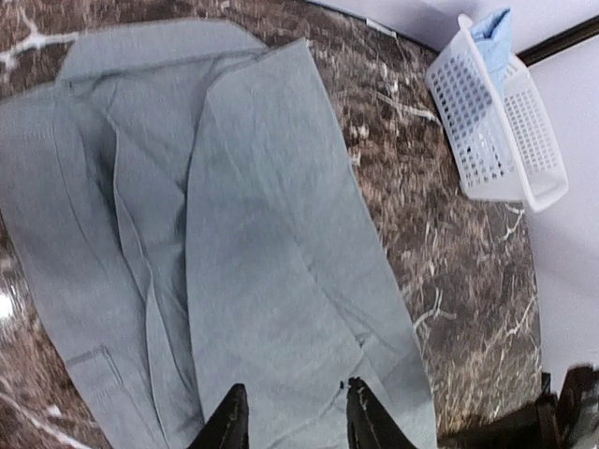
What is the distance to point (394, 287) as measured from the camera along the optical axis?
0.263 metres

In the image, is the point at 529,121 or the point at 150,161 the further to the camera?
the point at 529,121

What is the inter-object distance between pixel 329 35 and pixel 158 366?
14.06 inches

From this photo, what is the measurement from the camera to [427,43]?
460 millimetres

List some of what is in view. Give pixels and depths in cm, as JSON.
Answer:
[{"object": "grey shirt", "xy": [253, 243], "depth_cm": 21.4}]

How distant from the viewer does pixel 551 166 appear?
477 mm

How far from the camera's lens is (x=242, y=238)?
21.2 cm

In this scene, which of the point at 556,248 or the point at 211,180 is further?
the point at 556,248

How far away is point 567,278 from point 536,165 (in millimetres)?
248

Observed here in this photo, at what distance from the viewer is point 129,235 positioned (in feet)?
0.599

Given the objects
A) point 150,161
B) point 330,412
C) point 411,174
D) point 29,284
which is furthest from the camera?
point 411,174

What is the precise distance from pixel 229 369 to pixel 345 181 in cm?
16.6

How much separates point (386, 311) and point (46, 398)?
0.260 meters

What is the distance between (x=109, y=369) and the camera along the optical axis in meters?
0.159

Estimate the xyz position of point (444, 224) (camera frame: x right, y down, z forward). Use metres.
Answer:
(0.182, -0.001, 0.354)

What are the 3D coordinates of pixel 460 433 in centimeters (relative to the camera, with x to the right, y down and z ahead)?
(12.7, 15.6, 18.2)

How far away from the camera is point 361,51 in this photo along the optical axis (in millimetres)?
340

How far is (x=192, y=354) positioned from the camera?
181mm
